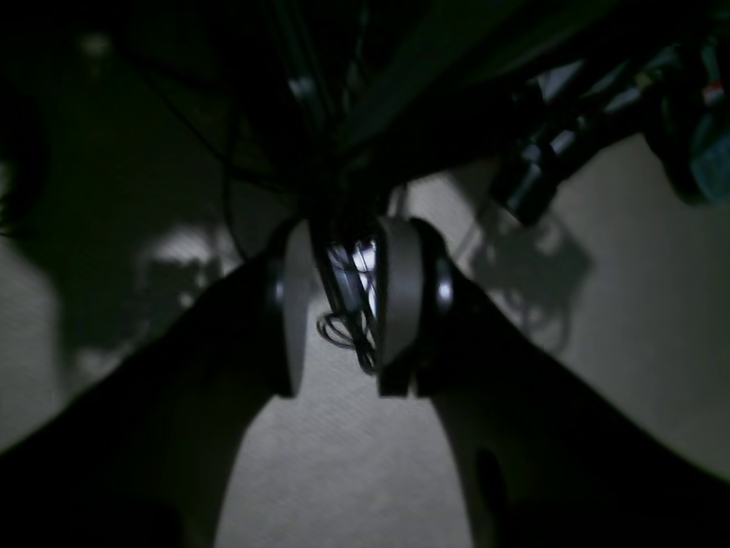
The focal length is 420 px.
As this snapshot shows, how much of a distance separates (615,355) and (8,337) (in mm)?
505

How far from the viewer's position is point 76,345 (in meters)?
0.280

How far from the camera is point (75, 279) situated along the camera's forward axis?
0.274m

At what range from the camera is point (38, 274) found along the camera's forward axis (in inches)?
10.54

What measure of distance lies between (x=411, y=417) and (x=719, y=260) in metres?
0.354

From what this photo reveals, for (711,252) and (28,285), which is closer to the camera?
(28,285)

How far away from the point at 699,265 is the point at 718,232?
0.127ft

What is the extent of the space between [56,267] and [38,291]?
2.0 cm

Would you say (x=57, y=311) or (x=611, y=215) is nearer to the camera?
(x=57, y=311)

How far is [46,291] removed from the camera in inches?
10.66

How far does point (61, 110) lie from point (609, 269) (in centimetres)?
45.6

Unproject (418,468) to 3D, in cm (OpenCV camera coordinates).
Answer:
(4.8, 17.3, 37.1)

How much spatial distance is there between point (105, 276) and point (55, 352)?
0.206 feet

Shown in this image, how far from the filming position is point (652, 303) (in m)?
0.416

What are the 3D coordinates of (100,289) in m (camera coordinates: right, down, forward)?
(-0.180, 0.010, 0.278)

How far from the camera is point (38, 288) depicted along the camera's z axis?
0.883 ft

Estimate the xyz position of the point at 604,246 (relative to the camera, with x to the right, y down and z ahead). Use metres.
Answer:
(0.223, -0.025, 0.395)

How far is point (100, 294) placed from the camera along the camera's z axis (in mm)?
279

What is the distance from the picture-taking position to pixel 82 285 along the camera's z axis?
276 mm

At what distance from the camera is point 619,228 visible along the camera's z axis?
396 mm
